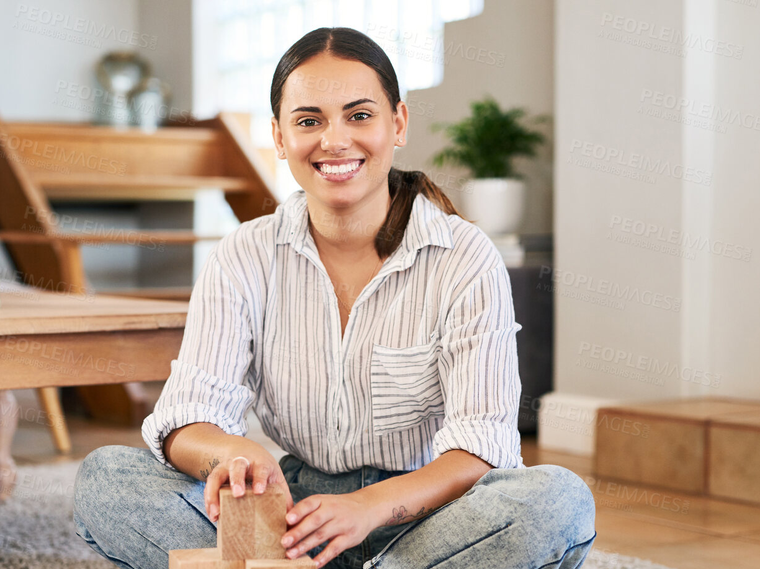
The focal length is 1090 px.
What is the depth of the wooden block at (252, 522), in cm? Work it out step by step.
Opposite edges: (272, 484), (272, 558)
Physical span ≈ 7.5 cm
Apparent span = 558 - 484 = 74 px
Depth = focal length × physical span / apparent span = 1090 × 7.5 / 74 = 110.5 cm
